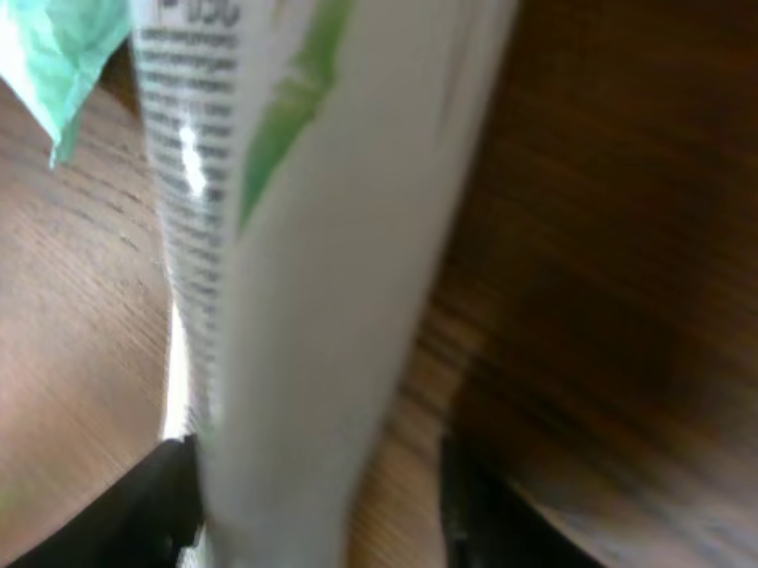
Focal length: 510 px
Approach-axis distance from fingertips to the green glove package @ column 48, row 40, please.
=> 0.038 m along the approach axis.
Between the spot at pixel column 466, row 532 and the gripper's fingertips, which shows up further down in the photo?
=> In the photo, the spot at pixel column 466, row 532 appears further down.
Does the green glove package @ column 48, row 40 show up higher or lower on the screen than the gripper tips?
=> In the image, the green glove package @ column 48, row 40 appears higher than the gripper tips.
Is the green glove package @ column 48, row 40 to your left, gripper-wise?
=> yes
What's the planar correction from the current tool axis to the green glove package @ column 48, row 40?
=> Go 0.052 m to the left and 0.073 m up.
